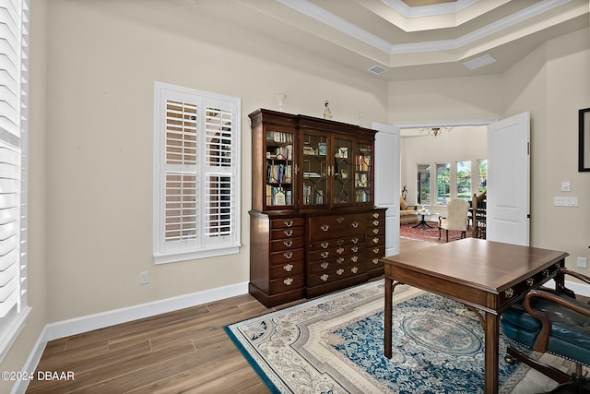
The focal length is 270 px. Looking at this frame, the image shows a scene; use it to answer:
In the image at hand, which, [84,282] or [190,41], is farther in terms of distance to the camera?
[190,41]

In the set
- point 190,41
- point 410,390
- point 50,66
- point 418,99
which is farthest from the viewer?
point 418,99

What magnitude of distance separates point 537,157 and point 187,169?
461 centimetres

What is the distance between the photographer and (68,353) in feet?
7.10

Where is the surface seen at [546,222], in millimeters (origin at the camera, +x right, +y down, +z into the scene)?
(3385, 348, 3705)

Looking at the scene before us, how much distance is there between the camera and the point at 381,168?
462cm

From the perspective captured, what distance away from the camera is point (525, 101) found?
3977 millimetres

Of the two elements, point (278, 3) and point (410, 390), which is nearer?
point (410, 390)

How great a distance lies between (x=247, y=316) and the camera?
281 cm

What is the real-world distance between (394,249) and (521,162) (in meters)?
2.22

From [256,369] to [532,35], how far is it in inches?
190

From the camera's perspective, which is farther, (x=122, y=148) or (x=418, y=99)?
(x=418, y=99)

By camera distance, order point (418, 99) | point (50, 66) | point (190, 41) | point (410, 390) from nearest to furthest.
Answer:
point (410, 390) → point (50, 66) → point (190, 41) → point (418, 99)

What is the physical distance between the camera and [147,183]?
278cm

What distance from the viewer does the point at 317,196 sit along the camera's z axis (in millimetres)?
3557

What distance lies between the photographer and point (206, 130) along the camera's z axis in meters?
3.08

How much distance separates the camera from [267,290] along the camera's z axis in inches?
119

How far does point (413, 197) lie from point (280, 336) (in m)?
9.83

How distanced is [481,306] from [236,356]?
5.68 feet

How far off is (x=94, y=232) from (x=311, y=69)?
3.30 meters

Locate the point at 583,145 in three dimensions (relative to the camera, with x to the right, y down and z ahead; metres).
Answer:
(3.51, -0.63, 3.35)

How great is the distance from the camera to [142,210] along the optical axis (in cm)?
277

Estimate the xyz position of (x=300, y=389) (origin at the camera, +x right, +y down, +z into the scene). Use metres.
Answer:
(0.03, 1.24, 1.77)
